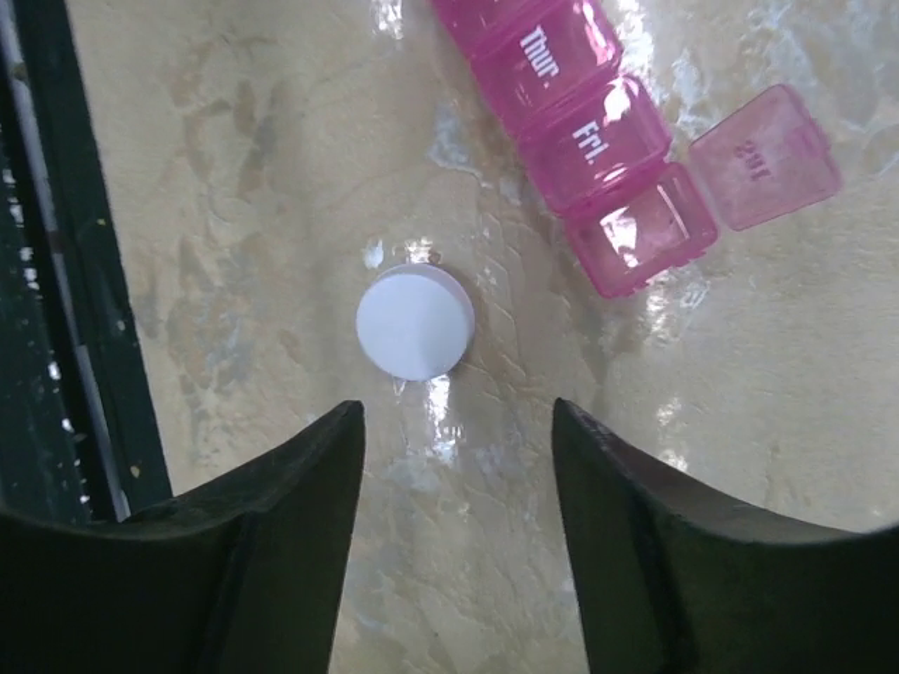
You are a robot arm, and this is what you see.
If the pink pill-organiser strip located at (592, 134) is going to bump into the white cap located at (416, 312) by moving sideways, it has to move which way in the picture, left or right?
A) left
B) right
=> A
In a horizontally mirrored copy of this shot, the white cap located at (416, 312) sits on which side of the pink pill-organiser strip located at (592, 134), right or left?
A) right
B) left
=> A
Cropping away the upper part of the picture bit by bit, which of the white cap located at (416, 312) or the pink pill-organiser strip located at (592, 134) is the last to remain?
A) the pink pill-organiser strip
B) the white cap
=> B
